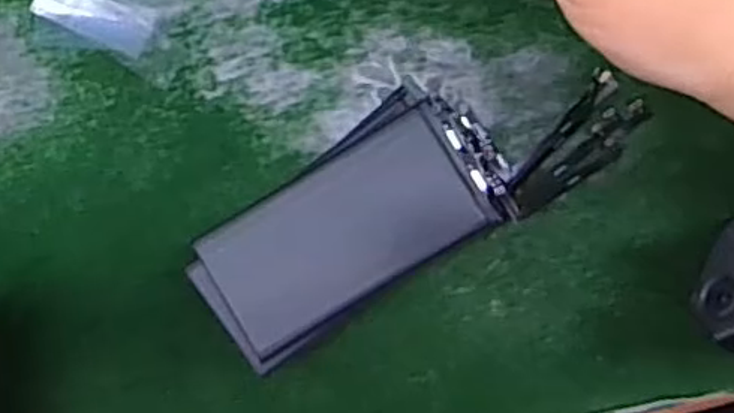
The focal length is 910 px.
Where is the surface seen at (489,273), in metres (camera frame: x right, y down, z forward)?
(0.041, 0.023, 0.310)

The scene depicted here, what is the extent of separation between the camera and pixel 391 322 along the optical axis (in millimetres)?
312

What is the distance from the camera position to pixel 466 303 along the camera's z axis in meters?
0.311

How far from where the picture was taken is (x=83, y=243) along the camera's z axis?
0.317 metres

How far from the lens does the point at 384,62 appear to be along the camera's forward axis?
316 mm

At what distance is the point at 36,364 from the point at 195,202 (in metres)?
0.079

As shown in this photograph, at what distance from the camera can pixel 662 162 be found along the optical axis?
309mm

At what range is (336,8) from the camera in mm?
318

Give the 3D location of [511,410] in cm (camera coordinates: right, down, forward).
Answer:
(4.9, 6.9, 30.8)

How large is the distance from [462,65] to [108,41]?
0.124 metres

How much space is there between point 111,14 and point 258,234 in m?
0.102

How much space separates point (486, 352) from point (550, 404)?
2.8 centimetres

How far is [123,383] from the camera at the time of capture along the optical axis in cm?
31.4

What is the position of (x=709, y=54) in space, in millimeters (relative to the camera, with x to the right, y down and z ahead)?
(75, -33, 202)

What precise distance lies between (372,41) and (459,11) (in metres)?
0.032

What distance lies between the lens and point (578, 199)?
310 mm

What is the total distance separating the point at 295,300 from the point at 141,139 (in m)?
0.086

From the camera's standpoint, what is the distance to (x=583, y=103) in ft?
1.027
